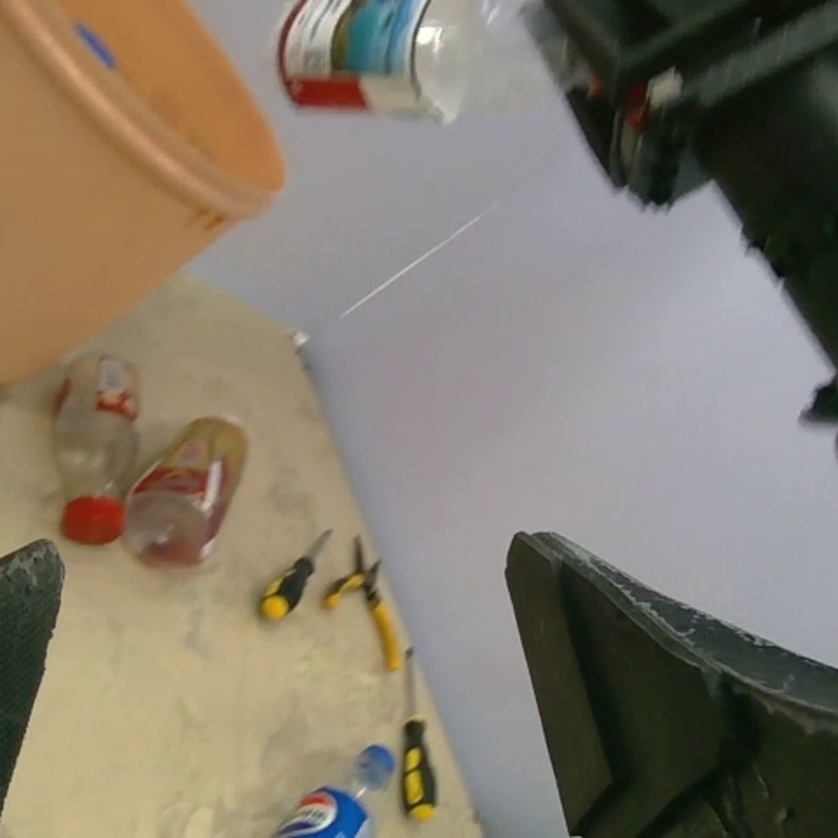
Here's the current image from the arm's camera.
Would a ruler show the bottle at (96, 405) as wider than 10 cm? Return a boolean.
False
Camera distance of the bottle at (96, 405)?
Roughly 54.4 cm.
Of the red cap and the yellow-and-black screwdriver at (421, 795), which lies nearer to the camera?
The red cap.
